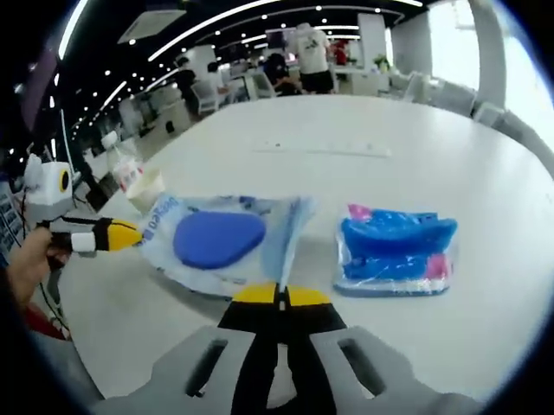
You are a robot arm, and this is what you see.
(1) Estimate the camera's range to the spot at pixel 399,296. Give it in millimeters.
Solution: approx. 130 millimeters
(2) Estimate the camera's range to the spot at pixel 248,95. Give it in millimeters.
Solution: approx. 2945 millimeters
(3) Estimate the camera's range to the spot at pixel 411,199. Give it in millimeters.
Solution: approx. 212 millimeters
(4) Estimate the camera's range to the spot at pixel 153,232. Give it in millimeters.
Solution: approx. 184 millimeters
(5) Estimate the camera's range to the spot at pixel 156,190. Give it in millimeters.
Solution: approx. 217 millimeters
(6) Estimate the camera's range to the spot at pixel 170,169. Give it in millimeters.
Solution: approx. 417 millimeters
